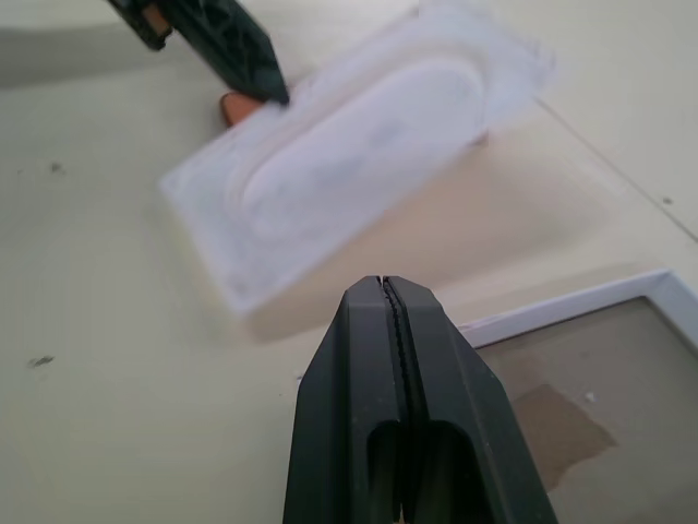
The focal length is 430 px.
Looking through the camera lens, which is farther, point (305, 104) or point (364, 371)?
point (305, 104)

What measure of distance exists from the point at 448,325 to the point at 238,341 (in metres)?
0.111

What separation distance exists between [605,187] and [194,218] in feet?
0.781

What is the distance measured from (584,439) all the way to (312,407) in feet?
0.455

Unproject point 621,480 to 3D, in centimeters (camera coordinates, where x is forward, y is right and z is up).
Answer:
(14.8, 9.7, -7.6)

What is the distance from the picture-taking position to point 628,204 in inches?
9.90

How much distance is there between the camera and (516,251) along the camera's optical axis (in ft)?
0.703

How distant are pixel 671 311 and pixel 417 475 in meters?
0.198

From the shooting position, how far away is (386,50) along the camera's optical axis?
0.209 m

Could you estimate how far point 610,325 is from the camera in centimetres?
19.0

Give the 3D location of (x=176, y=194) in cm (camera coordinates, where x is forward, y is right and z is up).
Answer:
(19.8, -7.7, 3.1)

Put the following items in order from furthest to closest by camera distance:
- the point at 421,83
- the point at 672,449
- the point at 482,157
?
1. the point at 482,157
2. the point at 421,83
3. the point at 672,449

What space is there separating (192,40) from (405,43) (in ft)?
0.330

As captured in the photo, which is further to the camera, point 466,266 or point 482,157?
point 482,157

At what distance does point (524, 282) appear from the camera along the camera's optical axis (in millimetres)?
201

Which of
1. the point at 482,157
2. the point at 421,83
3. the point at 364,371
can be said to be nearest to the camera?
the point at 364,371

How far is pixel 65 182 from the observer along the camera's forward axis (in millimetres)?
210

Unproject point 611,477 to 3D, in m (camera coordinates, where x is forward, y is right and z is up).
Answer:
(0.148, 0.093, -0.075)

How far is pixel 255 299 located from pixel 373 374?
0.119m

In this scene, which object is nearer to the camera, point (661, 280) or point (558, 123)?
point (661, 280)

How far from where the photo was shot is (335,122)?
0.204m

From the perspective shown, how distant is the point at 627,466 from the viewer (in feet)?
0.496

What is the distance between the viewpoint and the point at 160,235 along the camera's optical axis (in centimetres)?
19.6
